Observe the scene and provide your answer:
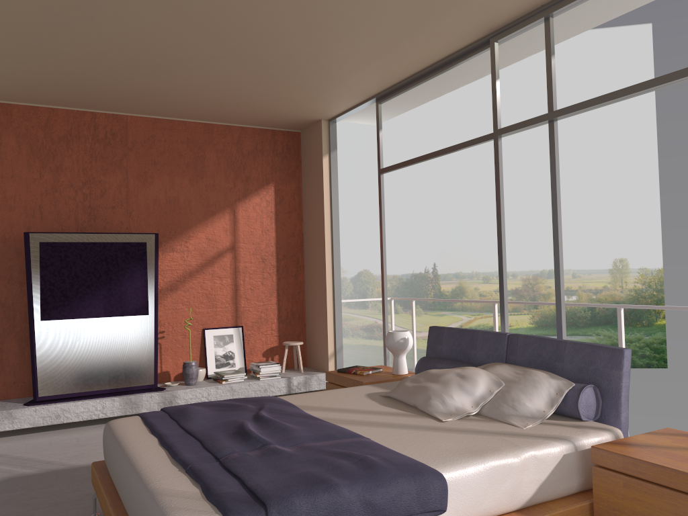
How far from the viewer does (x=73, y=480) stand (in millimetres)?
4133

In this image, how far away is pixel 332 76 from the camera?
5.36 metres

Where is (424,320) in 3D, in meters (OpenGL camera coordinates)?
(3.17, -2.46, -23.30)

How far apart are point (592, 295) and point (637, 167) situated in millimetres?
4974

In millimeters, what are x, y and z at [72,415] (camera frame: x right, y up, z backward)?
(-2484, -1443, -5458)

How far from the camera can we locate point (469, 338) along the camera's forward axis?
13.6 feet

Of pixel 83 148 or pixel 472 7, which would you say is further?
pixel 83 148

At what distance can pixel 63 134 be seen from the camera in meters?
6.05

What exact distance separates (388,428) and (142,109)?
4.63 m

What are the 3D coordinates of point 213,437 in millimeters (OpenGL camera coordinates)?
(-626, -861, -2855)

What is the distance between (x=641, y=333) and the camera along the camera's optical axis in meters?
21.8

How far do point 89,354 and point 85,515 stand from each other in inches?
95.0

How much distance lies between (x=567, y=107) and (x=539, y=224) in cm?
1961

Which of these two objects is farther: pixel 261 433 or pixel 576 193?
pixel 576 193

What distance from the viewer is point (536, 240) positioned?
22.6 metres

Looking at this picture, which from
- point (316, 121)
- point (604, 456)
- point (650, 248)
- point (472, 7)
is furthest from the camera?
point (650, 248)

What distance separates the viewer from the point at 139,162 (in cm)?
639

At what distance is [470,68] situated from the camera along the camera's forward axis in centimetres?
528

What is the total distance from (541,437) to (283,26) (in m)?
3.20

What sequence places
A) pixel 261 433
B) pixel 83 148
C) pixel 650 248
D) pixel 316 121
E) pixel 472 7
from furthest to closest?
pixel 650 248
pixel 316 121
pixel 83 148
pixel 472 7
pixel 261 433

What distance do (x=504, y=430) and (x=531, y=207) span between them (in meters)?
20.9

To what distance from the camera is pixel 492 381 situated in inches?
133

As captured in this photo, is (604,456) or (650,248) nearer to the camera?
(604,456)
